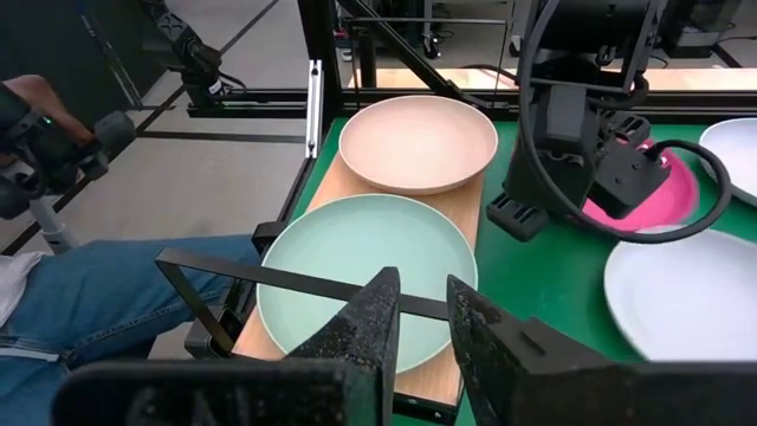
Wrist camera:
Operator: After a pan to centre the white plate at (681, 283) that stops halfway, on which side of centre does the white plate at (681, 283) remain, left or right?
Robot: right
Operator: To tow the white plate at (681, 283) toward the nearer side edge of the picture, do you pull it left?
Robot: no
